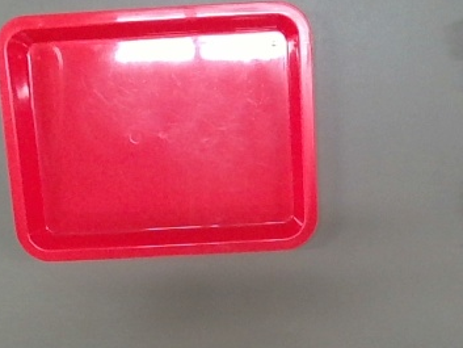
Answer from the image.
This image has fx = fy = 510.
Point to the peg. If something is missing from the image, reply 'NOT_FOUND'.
NOT_FOUND
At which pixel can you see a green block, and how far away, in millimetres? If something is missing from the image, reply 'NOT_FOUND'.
NOT_FOUND
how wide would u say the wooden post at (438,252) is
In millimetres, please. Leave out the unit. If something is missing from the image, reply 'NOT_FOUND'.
NOT_FOUND
